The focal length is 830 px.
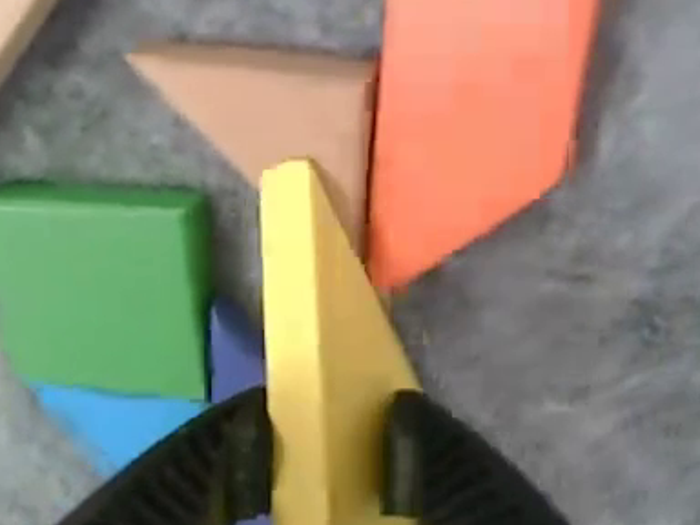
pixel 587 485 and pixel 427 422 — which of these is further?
pixel 587 485

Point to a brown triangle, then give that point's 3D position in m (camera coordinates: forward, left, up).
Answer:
(283,104), at (0.122, 0.010, 0.023)

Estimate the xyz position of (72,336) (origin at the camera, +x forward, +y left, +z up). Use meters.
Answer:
(0.145, 0.049, -0.013)

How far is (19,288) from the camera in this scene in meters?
0.14

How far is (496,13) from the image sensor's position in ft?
0.36

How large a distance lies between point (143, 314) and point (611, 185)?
78 millimetres

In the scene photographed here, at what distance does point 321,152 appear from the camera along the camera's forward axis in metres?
0.12

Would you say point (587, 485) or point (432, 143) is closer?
point (432, 143)

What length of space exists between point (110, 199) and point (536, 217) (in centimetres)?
6.8

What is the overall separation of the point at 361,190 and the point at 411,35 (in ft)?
0.08

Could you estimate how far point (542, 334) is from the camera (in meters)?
0.14

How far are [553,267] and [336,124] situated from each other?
40 mm

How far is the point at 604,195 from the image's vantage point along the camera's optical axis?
12.3cm

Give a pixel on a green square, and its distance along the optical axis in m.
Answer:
(101, 288), 0.139 m

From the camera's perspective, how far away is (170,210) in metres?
0.13

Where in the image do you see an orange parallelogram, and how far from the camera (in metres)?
[491,51], 0.114 metres

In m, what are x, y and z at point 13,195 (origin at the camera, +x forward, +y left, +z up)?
(0.136, 0.056, 0.011)

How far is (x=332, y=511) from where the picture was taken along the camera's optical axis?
4.76 inches

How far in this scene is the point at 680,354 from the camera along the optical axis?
0.14m
